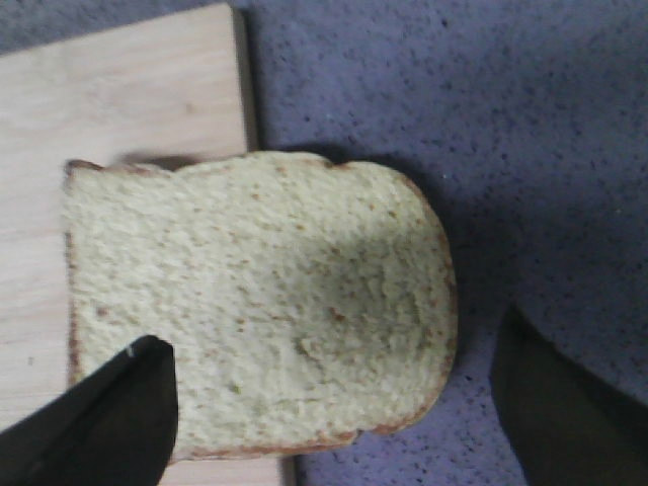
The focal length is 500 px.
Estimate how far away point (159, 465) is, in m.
0.108
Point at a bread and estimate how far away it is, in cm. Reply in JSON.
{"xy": [294, 275], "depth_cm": 18.5}
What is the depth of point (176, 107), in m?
0.210
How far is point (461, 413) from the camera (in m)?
0.204
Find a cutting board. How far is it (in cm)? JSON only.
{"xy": [154, 88], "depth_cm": 21.2}
